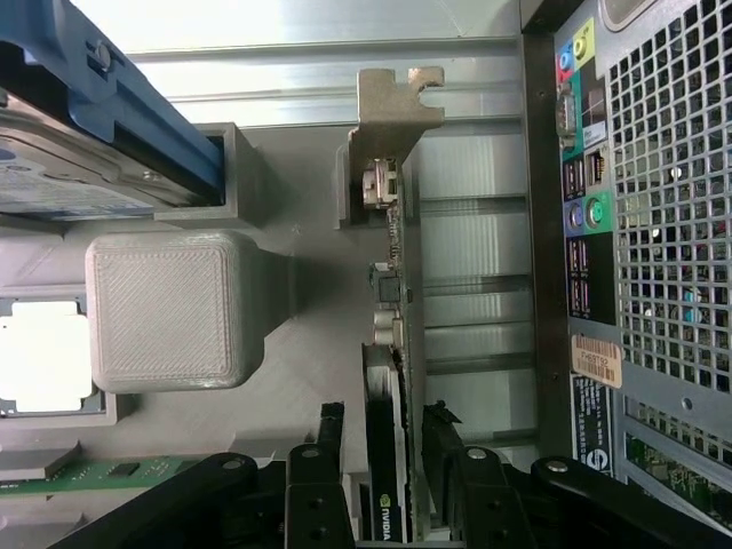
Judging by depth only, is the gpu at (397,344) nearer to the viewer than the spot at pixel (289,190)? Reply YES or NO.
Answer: YES
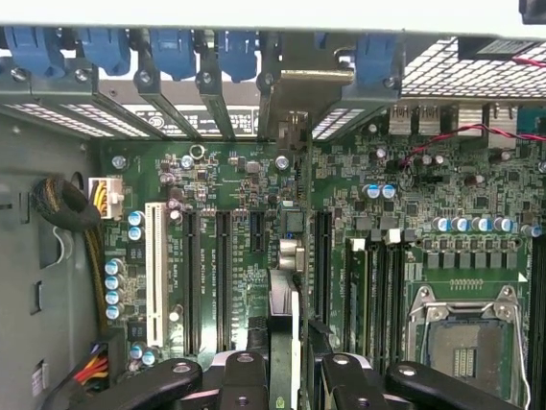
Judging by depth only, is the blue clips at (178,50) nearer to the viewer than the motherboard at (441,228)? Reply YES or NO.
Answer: YES
